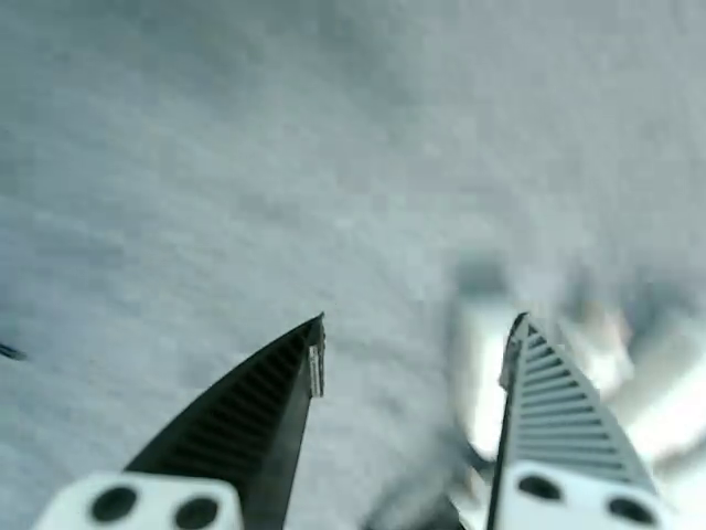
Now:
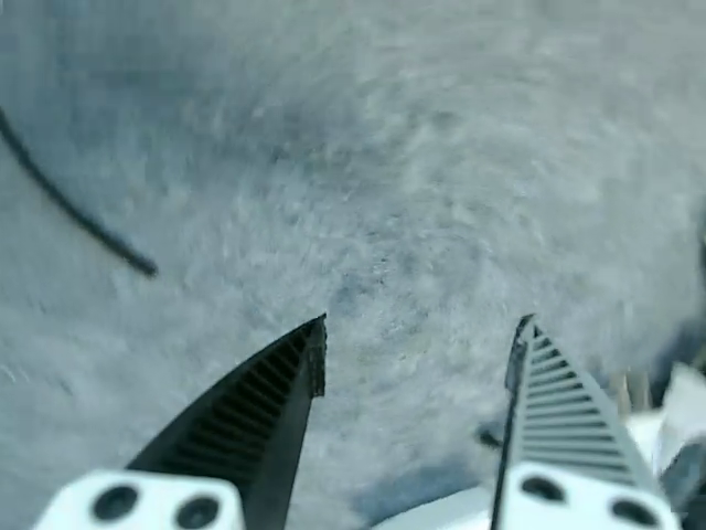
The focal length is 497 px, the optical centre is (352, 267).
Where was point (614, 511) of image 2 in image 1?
on the gripper
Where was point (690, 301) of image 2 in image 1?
hidden
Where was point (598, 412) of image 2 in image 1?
on the gripper
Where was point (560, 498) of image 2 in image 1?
on the gripper
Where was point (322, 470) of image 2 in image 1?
out of view
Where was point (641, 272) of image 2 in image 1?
hidden
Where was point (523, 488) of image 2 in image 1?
on the gripper
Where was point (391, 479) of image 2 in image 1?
out of view
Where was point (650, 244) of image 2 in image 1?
hidden
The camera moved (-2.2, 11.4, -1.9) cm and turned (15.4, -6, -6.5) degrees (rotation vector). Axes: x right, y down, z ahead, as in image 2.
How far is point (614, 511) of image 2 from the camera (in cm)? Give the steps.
Match in image 1: it moves with the camera, so can't triangulate
Estimated depth ≈ 7.2 cm
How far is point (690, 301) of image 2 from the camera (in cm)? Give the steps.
Match in image 1: hidden, so can't triangulate
Estimated depth ≈ 18.1 cm
